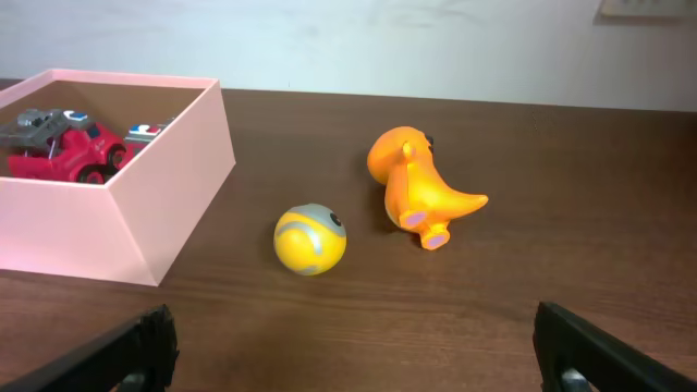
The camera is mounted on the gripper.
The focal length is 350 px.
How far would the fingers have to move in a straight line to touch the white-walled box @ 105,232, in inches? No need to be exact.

My estimate: 9in.

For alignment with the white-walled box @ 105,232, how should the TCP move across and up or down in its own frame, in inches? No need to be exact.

You'd move 7in left and 2in down.

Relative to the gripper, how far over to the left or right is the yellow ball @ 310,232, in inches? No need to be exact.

I'd say 1in left.

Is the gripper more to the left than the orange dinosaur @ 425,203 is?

yes

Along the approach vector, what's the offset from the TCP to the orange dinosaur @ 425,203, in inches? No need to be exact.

Around 7in to go.

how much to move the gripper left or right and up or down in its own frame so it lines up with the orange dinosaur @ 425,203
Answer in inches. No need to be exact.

You'd move 3in right and 2in down.

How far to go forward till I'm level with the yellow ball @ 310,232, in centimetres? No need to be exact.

Approx. 15cm.

